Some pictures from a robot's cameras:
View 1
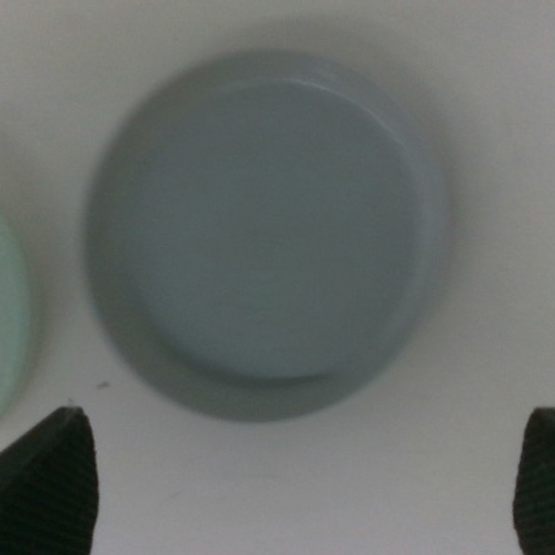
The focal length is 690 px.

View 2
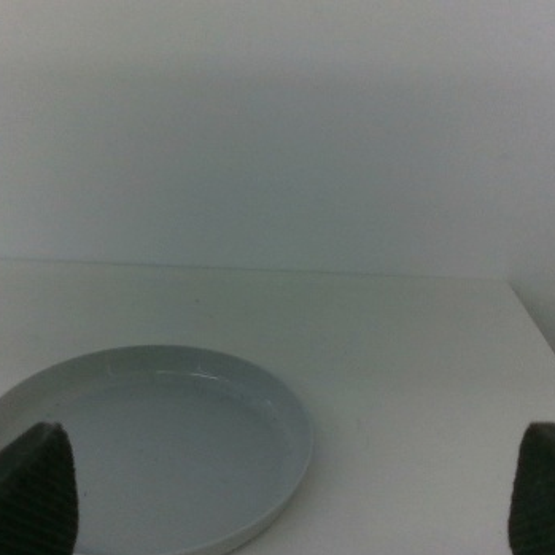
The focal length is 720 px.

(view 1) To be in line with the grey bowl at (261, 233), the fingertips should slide 0.4 in left.
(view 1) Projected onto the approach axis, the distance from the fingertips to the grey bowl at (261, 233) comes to 9.5 in.
